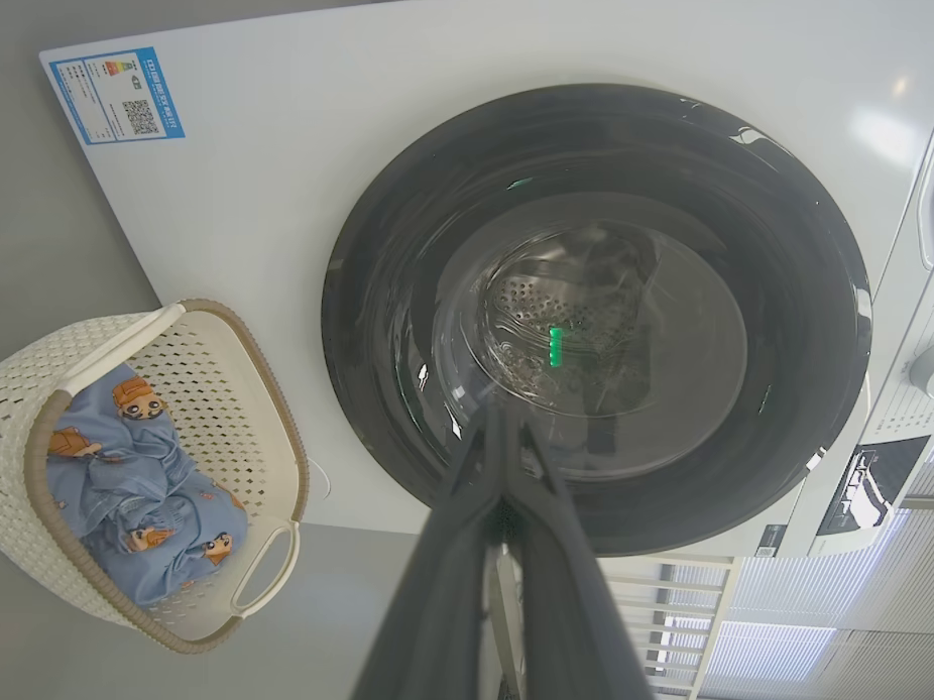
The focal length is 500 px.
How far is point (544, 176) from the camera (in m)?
0.356
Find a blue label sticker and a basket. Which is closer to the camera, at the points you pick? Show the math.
Blue label sticker: pixel (110, 84), depth: about 37.1 cm
Basket: pixel (187, 346), depth: about 47.0 cm
Comparison: 37.1 < 47.0
Answer: blue label sticker
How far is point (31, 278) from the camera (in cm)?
39.1
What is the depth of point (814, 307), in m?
0.374
